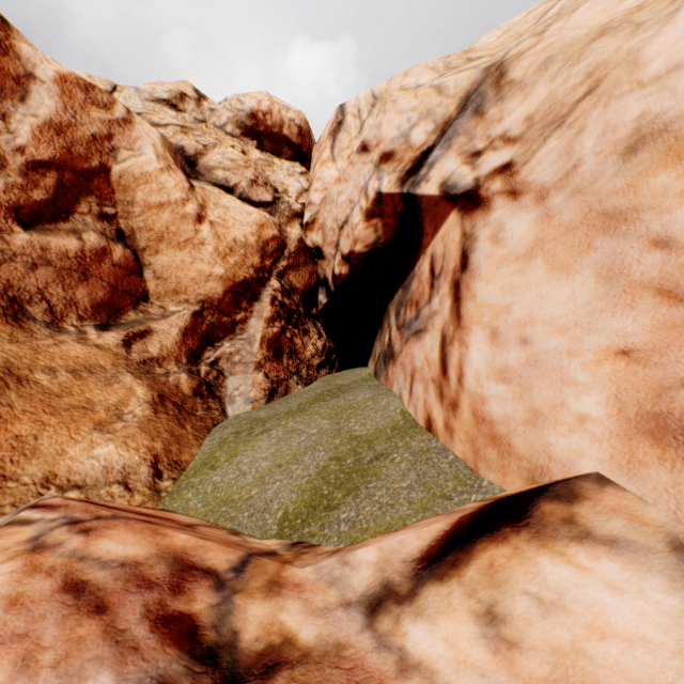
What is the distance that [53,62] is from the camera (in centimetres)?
664

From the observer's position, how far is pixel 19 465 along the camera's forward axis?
4770 millimetres

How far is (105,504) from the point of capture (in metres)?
4.63

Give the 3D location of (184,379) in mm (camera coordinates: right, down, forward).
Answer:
(-3875, 933, 8406)

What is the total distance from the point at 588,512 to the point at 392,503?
2162 millimetres

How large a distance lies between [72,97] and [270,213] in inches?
205

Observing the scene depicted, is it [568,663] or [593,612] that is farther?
[593,612]

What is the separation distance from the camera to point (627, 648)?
198 cm

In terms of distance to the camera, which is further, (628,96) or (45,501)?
(45,501)

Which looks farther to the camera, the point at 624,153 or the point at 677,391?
the point at 624,153

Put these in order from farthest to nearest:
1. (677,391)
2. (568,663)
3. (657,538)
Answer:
(677,391) > (657,538) > (568,663)

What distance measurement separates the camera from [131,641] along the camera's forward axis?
2.24 meters

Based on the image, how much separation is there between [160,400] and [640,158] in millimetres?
8462

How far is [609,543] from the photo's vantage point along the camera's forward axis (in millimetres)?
2518

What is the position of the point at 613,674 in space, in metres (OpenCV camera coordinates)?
(1.51, 1.85, 1.90)

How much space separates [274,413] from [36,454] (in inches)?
184

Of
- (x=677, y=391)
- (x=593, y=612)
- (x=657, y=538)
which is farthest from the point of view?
(x=677, y=391)

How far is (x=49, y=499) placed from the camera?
14.0 ft

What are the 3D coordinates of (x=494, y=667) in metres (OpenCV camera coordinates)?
(0.93, 1.98, 2.08)

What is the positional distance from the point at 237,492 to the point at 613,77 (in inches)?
298

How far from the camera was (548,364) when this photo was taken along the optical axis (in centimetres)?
371

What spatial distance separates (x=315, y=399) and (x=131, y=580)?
21.6 ft

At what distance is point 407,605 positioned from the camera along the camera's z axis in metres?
2.55
